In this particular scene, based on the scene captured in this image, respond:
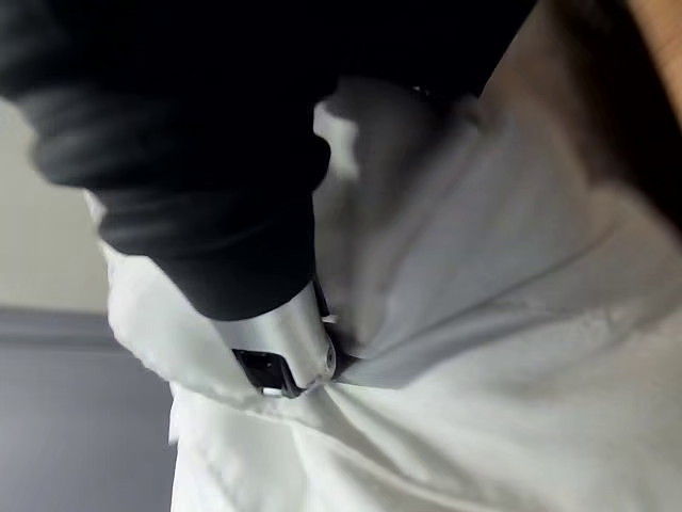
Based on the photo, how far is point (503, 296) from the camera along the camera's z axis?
0.091m

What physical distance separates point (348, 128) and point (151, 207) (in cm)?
5.7

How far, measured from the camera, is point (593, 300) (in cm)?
8.5

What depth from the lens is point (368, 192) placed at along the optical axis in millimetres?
89

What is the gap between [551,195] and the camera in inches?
3.61

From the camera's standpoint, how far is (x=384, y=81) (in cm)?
8.8

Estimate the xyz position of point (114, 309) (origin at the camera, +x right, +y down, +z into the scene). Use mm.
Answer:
(-66, 13, 98)

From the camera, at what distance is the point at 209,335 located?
92 millimetres

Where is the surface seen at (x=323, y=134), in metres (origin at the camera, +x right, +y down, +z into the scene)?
(-0.003, -0.037, 0.090)

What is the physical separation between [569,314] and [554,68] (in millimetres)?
73

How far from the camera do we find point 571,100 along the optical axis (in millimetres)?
97

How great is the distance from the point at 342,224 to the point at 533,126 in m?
0.063

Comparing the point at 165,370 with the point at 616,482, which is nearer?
the point at 616,482

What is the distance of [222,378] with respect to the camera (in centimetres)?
9.8

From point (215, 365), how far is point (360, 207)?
0.063 metres

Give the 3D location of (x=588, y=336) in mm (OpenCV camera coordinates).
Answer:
(65, 18, 83)

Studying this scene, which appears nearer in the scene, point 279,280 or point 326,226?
point 279,280

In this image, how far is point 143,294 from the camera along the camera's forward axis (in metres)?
0.094

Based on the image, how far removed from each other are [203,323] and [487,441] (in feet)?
0.273

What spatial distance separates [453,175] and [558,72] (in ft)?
0.159
